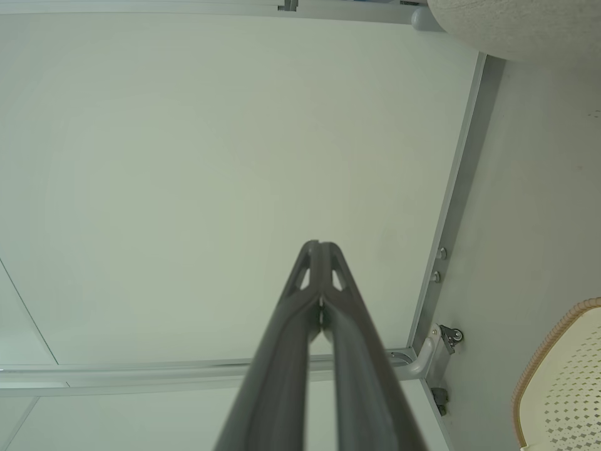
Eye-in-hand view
What's the depth to the point at x=436, y=279? No need to be exact. Say it as you would aloud.

Thirty-four inches

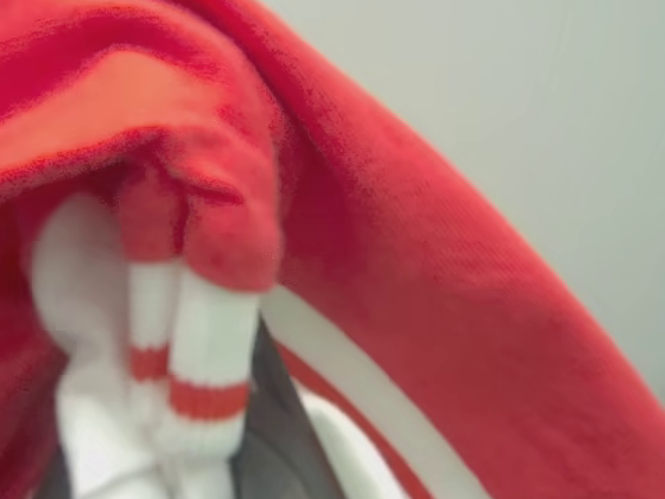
What's the depth to the point at x=361, y=21? No need to be exact. Say it as you would aloud.

Twenty-three inches

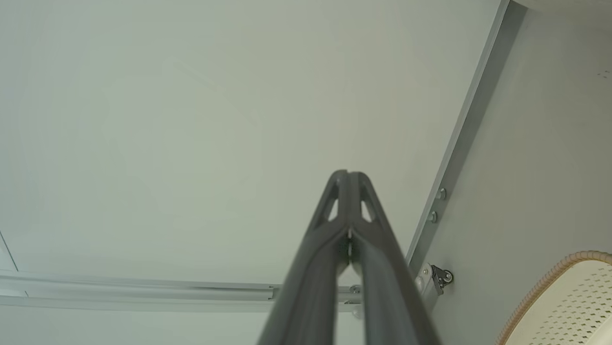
What's the depth to the point at x=494, y=236? No need to be exact. Say it as you would aloud.

Twenty-six inches

